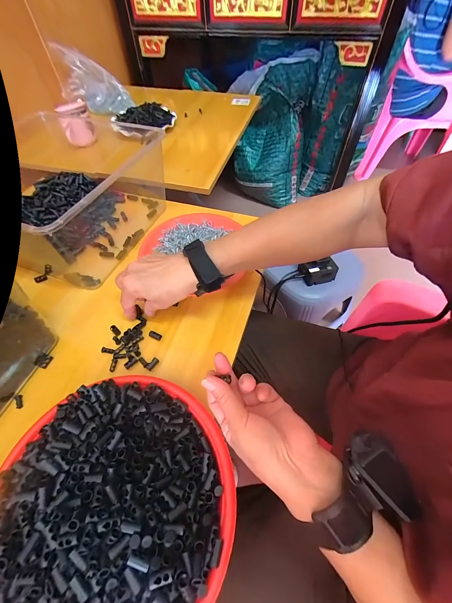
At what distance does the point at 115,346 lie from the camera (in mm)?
375

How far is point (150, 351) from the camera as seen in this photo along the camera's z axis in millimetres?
371

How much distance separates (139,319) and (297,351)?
287 mm

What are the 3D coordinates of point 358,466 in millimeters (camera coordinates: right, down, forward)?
(102, 126, 199)

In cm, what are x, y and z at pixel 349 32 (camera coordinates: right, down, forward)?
(39.5, -86.3, 83.5)

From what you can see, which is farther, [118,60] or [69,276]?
[118,60]

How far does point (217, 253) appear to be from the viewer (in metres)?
0.302

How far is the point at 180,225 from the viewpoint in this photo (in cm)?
49.1

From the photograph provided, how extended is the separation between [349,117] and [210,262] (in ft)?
3.909

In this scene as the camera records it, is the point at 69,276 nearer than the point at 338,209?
No

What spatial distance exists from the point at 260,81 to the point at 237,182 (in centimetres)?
40.6

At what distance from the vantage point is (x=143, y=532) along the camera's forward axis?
0.225 metres

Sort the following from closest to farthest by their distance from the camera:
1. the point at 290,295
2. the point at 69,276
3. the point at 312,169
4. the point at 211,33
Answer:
the point at 69,276
the point at 290,295
the point at 211,33
the point at 312,169

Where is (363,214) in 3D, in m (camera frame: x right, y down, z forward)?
(0.146, -0.092, 0.277)

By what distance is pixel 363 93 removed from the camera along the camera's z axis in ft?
3.274

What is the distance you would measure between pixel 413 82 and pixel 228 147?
0.880 m

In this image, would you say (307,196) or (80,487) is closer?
(80,487)

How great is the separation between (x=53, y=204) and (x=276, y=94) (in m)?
1.084

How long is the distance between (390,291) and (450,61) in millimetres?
1357

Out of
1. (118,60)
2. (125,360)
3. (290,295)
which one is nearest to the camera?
(125,360)

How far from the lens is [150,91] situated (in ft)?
3.078

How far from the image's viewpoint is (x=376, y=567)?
190mm

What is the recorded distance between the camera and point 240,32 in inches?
35.18
